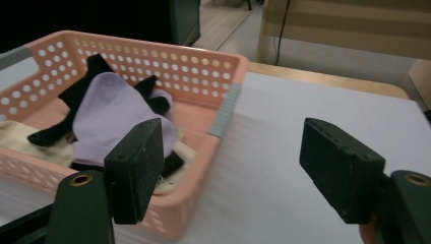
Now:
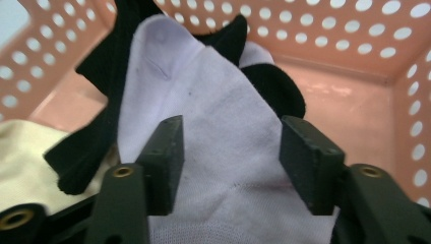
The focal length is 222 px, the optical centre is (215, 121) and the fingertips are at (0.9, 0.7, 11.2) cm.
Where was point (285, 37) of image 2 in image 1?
[178, 88]
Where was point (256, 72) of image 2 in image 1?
[154, 101]
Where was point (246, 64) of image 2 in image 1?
[152, 97]
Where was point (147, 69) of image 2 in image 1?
[98, 96]
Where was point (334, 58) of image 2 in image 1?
[203, 99]
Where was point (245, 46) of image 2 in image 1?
[155, 90]
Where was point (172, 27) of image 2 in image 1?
[117, 79]
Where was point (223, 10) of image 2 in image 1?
[146, 73]
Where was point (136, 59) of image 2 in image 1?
[92, 89]
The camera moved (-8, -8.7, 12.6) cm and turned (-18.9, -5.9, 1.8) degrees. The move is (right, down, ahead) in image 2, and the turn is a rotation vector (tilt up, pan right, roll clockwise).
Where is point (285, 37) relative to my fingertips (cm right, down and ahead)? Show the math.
Match in image 1: (178, 88)
Lens distortion: small
With the camera's turn undone = (178, 88) rotated by (18.9, 5.9, -1.8) degrees = (196, 8)
Parallax in x = 196 - 285 = -89 px
Pixels from centre = 196 - 215 = -19 px
Depth = (focal length * move right - pixels from centre * move ahead) / parallax = (222 * (-8) - (-19) * 12.6) / (-89) = (-1776 - (-239.4)) / (-89) = -1536.6 / (-89) = 17.3 cm
Right of the camera = (x - centre x) * depth / focal length = (285 - 215) * 17.3 / 222 = 5.5 cm
Down from the camera = (y - centre y) * depth / focal length = (37 - 121) * 17.3 / 222 = -6.5 cm
Offset = (right, down, depth) - fingertips = (5.5, -6.5, 17.3) - (0.9, 0.7, 11.2) = (4.6, -7.2, 6.1) cm
Is that point where the fingertips would close? no
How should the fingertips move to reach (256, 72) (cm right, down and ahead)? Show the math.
Match in image 1: (154, 101)
Lens distortion: small
With the camera's turn undone = (154, 101) rotated by (18.9, 5.9, -1.8) degrees = (172, 25)
Parallax in x = 172 - 256 = -84 px
Pixels from centre = 172 - 215 = -43 px
Depth = (focal length * move right - pixels from centre * move ahead) / parallax = (222 * (-8) - (-43) * 12.6) / (-84) = (-1776 - (-541.8)) / (-84) = -1234.2 / (-84) = 14.7 cm
Right of the camera = (x - centre x) * depth / focal length = (256 - 215) * 14.7 / 222 = 2.7 cm
Down from the camera = (y - centre y) * depth / focal length = (72 - 121) * 14.7 / 222 = -3.2 cm
Offset = (right, down, depth) - fingertips = (2.7, -3.2, 14.7) - (0.9, 0.7, 11.2) = (1.8, -3.9, 3.5) cm
Is that point where the fingertips would close? no
